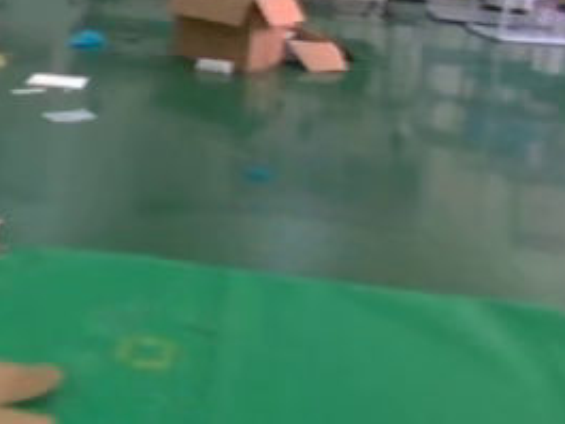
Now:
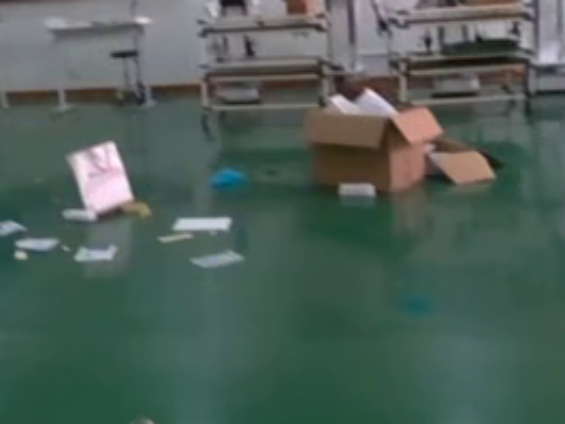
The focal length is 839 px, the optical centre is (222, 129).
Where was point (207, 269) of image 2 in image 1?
[58, 124]
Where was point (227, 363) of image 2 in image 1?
[68, 213]
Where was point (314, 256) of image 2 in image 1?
[165, 124]
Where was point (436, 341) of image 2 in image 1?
[270, 211]
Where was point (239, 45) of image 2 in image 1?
out of view
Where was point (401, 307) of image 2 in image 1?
[243, 178]
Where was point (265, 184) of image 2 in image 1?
[124, 51]
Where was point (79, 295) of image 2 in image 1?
out of view
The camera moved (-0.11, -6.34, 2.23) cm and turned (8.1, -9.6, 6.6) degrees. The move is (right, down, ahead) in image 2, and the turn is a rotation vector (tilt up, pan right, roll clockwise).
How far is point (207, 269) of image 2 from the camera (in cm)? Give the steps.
Match in image 1: (58, 124)
Lens distortion: small
Without the rotation = (58, 124) rotated by (-8.1, 9.6, -6.6) degrees = (207, 253)
Parallax in y = 253 - 269 = -16 px
Pixels from centre = 253 - 129 = 124 px
Depth = (focal length * move down - pixels from centre * move ahead) / parallax = (839 * (-6.34) - 124 * 2.23) / (-16) = (-5319.26 - 276.52) / (-16) = -5595.78 / (-16) = 349.7 cm
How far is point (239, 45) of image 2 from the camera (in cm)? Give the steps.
Match in image 1: out of view, so can't triangulate
Depth by eye ~ 706.8 cm
